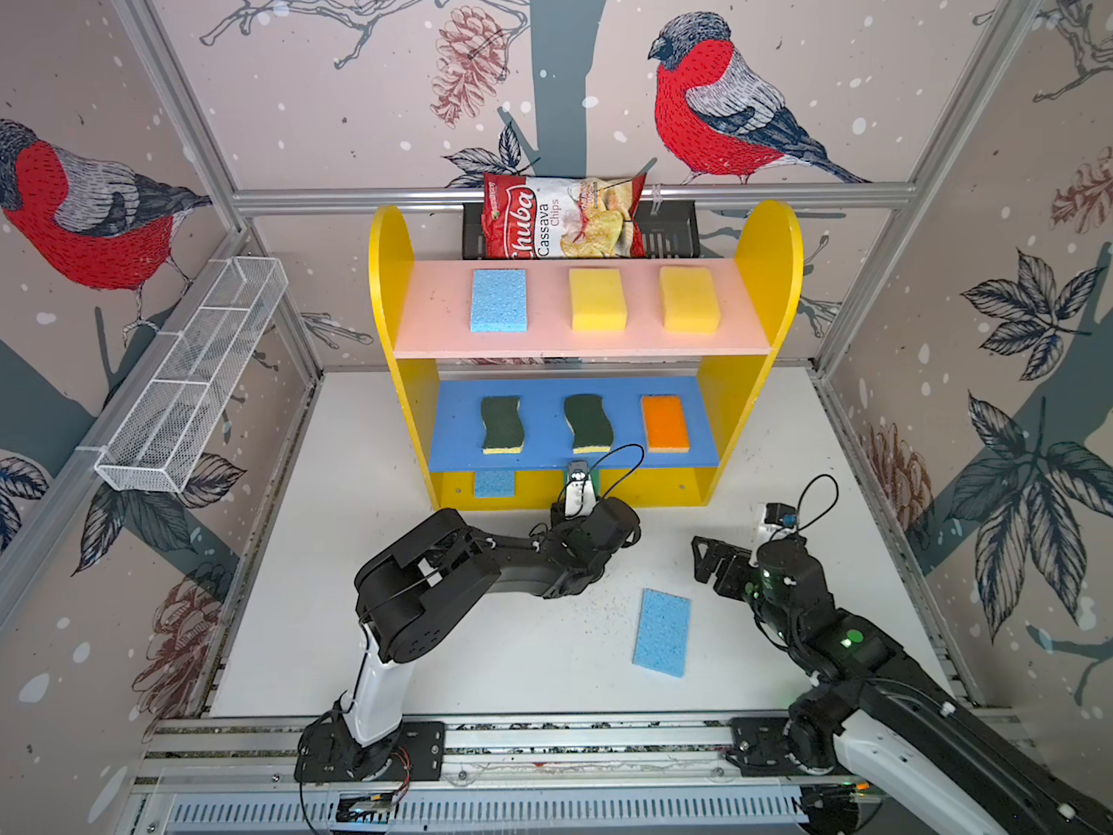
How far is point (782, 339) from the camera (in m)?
0.683
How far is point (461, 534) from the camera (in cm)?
55.2
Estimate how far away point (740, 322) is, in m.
0.721
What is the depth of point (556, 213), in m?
0.882
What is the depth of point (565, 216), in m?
0.883
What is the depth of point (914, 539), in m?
0.986
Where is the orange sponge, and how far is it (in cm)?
(665, 419), 93.3 cm
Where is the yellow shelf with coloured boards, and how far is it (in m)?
(504, 375), 1.261 m
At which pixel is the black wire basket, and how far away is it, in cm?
(668, 223), 95.6 cm
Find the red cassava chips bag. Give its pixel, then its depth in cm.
(525, 217), 88.9 cm
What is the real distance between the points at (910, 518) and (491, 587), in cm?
87.4
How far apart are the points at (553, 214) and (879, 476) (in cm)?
82.7
